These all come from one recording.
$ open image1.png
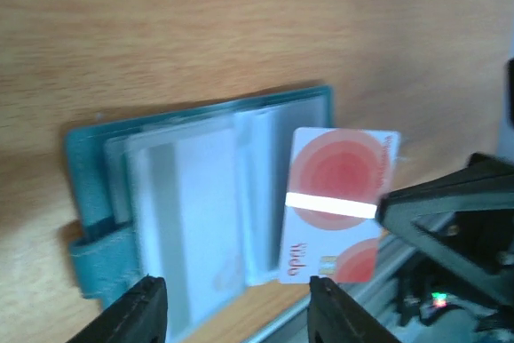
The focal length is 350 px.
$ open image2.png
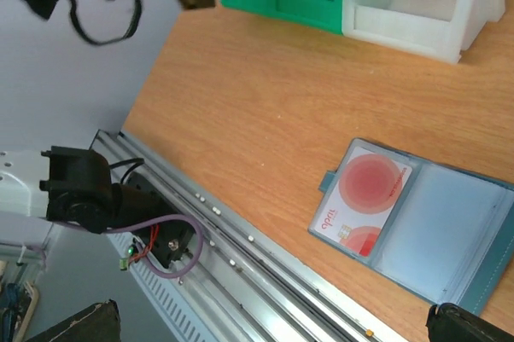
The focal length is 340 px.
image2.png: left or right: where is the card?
Right

